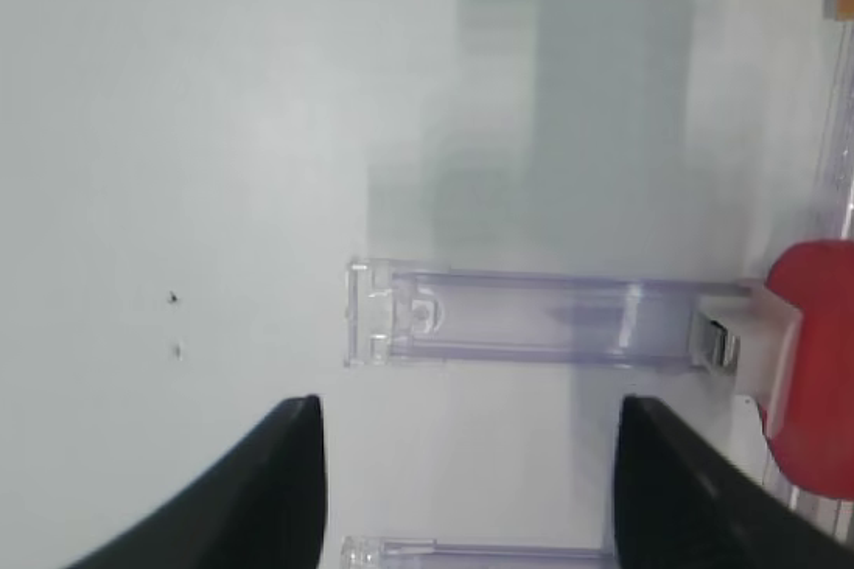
What's the sideways correction so the jaws line up with the tomato slice at (837, 370)? In centimeters, please. Use signs: + is left. Answer: -10.6
Determine the axial distance between the fingertips and the tomato slice at (837, 370). In centimeters, please. Answer: 8.8
